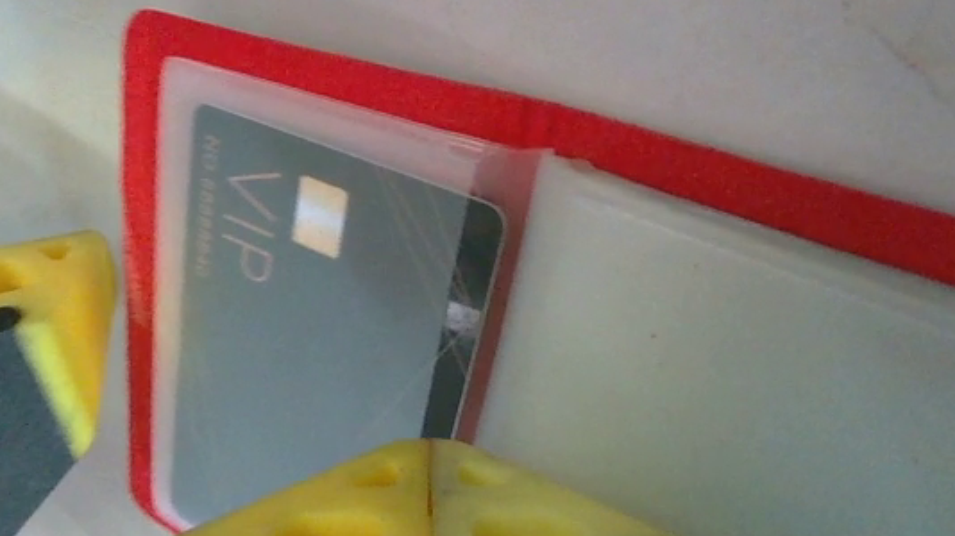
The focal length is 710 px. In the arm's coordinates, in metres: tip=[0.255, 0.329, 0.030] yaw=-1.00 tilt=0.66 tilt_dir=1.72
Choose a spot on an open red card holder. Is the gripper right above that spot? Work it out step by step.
Open red card holder: at (709, 161)
Spot straight below the gripper: (481, 433)
Gap right in the image ≈ 0.028 m
Gap up in the image ≈ 0.042 m
Image right, in the arm's axes = (cos(yaw), sin(yaw)) = (cos(-1.00), sin(-1.00)) = (0.540, -0.841)
Image up, in the arm's axes = (-sin(yaw), cos(yaw)) = (0.841, 0.540)
Move = gap right * image right + gap up * image up = 0.028 * (0.540, -0.841) + 0.042 * (0.841, 0.540) = (0.050, -0.001) m
Goal = tip + move = (0.255, 0.329) + (0.050, -0.001) = (0.305, 0.328) m
Length of the move = sqrt(0.050^2 + (-0.001)^2) = 0.050 m
Lined up (within 0.02 m)? 0.050 >= 0.02, so no
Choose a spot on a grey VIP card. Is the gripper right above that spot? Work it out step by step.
Grey VIP card: at (322, 331)
Spot straight below the gripper: (481, 433)
Gap right in the image ≈ -0.028 m
Gap up in the image ≈ 0.011 m
Image right, in the arm's axes = (cos(yaw), sin(yaw)) = (cos(-1.00), sin(-1.00)) = (0.540, -0.841)
Image up, in the arm's axes = (-sin(yaw), cos(yaw)) = (0.841, 0.540)
Move = gap right * image right + gap up * image up = -0.028 * (0.540, -0.841) + 0.011 * (0.841, 0.540) = (-0.006, 0.029) m
Goal = tip + move = (0.255, 0.329) + (-0.006, 0.029) = (0.249, 0.358) m
Length of the move = sqrt((-0.006)^2 + 0.029^2) = 0.030 m
Lined up (within 0.02 m)? 0.030 >= 0.02, so no
